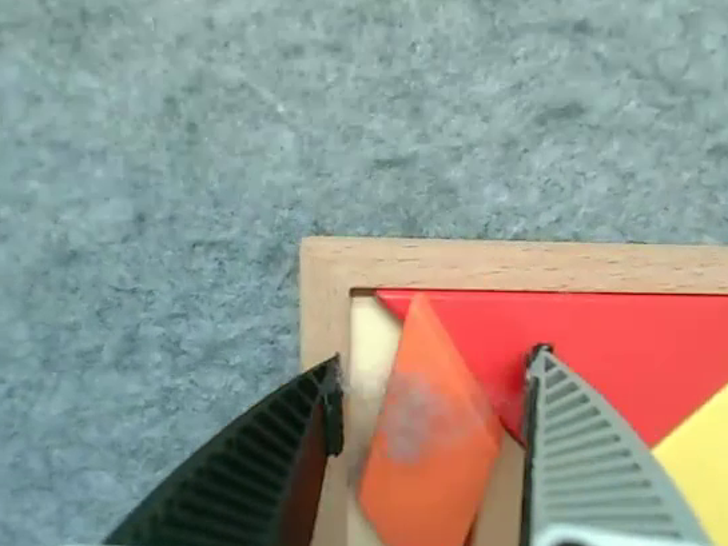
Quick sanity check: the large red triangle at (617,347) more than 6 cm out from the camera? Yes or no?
yes
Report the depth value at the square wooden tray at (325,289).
~12.3 cm
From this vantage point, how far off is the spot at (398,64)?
~12.5 cm
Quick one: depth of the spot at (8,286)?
~12.8 cm
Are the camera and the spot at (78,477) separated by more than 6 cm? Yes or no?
yes
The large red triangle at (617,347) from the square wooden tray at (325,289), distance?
~6.3 cm
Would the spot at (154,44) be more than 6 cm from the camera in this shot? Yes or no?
yes
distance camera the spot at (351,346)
~13.1 cm
